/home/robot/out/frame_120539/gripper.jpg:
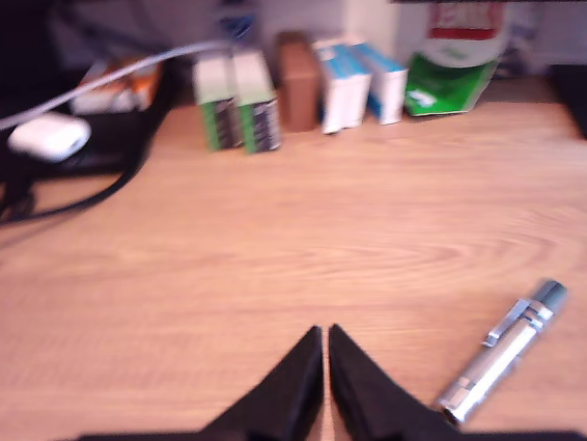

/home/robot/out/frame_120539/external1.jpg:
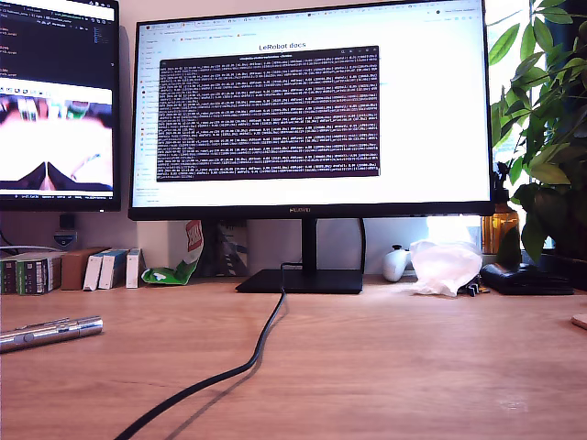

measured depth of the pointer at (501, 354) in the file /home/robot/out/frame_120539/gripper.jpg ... 22.7 cm.
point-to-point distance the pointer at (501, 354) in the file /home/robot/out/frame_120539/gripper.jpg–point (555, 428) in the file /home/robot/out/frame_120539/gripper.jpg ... 3.9 cm.
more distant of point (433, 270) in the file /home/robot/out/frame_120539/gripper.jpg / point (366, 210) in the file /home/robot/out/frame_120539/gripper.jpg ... Point (366, 210) in the file /home/robot/out/frame_120539/gripper.jpg.
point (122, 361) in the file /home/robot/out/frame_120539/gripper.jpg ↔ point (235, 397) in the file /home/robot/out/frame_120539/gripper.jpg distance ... 6.8 cm.
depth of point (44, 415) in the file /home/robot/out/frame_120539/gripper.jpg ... 23.0 cm.
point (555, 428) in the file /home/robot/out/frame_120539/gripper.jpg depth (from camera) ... 20.3 cm.
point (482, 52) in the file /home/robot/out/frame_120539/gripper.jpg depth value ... 46.4 cm.
